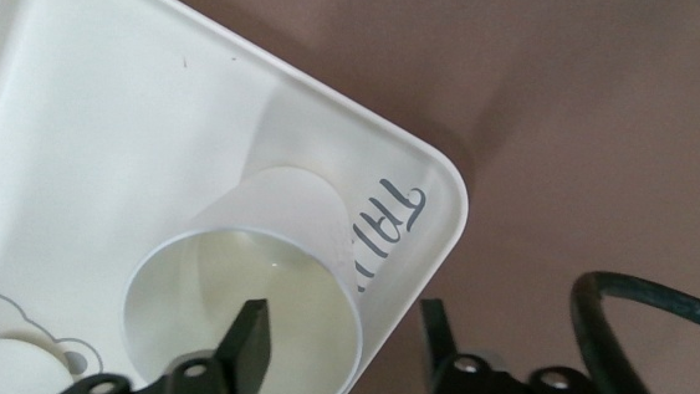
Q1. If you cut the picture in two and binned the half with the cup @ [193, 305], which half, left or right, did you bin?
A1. left

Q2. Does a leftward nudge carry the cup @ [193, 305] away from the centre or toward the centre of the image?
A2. away from the centre

